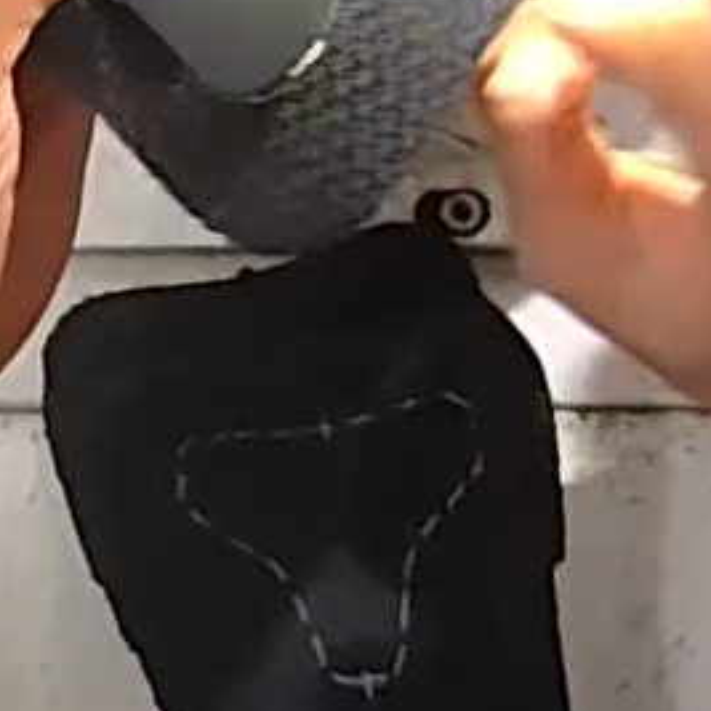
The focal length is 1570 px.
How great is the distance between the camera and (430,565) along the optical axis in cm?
35.6

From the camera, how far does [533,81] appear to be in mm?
242

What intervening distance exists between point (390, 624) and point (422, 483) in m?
0.03

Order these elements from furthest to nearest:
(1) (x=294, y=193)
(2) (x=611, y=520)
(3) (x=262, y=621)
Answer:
(2) (x=611, y=520) → (3) (x=262, y=621) → (1) (x=294, y=193)

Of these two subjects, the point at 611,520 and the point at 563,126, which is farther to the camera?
the point at 611,520

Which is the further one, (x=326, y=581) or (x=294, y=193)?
(x=326, y=581)

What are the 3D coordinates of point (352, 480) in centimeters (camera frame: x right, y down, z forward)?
(-0.1, 2.8, 35.8)

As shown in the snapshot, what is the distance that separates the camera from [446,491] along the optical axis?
36.0cm

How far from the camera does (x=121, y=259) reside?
0.39m

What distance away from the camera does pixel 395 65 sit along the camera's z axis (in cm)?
22.9

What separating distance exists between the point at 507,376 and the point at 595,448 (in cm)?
4.6

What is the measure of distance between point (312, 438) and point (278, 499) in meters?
0.02

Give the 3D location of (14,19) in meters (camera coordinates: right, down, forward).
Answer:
(-0.048, -0.048, 0.220)

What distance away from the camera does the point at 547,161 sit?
25.0 cm

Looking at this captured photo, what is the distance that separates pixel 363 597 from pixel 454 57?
0.521ft

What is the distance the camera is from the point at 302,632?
351mm

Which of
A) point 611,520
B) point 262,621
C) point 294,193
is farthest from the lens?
point 611,520

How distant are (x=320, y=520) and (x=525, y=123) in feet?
0.45

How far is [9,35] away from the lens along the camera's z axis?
0.22 m

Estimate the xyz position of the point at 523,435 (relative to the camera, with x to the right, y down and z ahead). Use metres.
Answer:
(0.038, 0.018, 0.365)

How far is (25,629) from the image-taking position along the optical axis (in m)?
0.38

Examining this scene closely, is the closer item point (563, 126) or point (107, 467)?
point (563, 126)

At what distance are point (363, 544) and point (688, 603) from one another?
8.8cm
